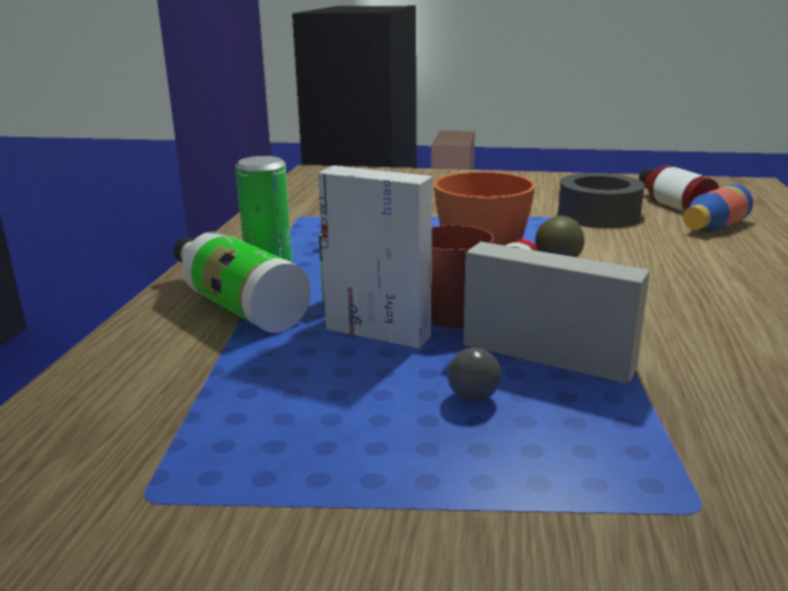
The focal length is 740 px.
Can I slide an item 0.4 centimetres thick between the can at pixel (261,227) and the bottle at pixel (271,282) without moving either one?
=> yes
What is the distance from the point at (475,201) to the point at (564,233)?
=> 10.6 centimetres
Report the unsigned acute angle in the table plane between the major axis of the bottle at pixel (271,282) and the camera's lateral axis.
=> 48 degrees
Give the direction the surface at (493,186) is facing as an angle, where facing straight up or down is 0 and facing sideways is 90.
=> 83 degrees
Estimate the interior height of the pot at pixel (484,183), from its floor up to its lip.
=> 7.8 centimetres
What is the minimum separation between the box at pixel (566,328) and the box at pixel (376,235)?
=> 3.4 centimetres
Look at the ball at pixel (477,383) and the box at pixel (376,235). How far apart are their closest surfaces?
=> 7.5 centimetres
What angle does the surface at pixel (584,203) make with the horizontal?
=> 90 degrees
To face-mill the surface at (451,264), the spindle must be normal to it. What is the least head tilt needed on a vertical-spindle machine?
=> 85 degrees
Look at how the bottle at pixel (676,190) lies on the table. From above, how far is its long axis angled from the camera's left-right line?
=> 68 degrees
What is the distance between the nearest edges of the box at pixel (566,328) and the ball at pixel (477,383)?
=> 5.9 centimetres
